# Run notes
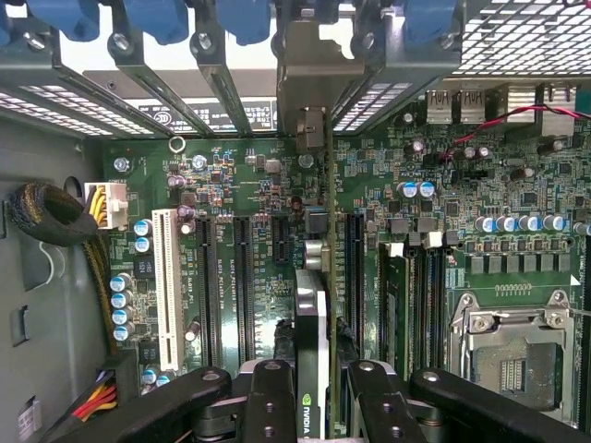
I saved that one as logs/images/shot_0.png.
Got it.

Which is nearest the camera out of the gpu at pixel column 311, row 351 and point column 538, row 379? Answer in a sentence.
Pretty sure it's the gpu at pixel column 311, row 351.
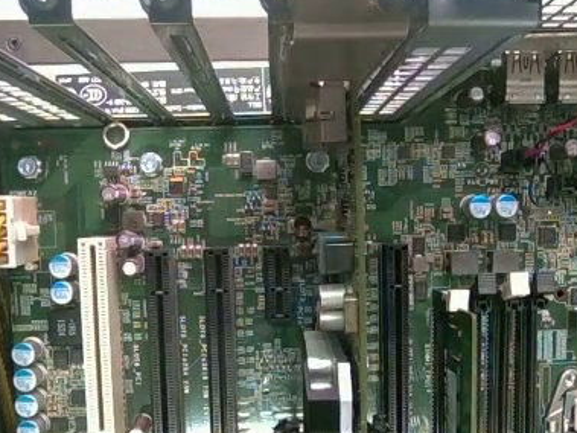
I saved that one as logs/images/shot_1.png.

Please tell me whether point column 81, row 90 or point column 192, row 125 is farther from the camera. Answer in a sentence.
Point column 192, row 125 is more distant.
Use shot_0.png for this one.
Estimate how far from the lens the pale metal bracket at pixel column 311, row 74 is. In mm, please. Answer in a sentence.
It's 96 millimeters away.
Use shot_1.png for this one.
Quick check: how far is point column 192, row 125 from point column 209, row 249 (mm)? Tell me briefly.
43 millimeters or so.
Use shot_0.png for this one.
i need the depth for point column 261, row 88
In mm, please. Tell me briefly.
Roughly 117 millimeters.
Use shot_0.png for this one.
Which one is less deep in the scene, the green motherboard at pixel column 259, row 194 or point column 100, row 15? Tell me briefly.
Point column 100, row 15, I think.
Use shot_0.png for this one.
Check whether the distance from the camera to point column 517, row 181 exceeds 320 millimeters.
No
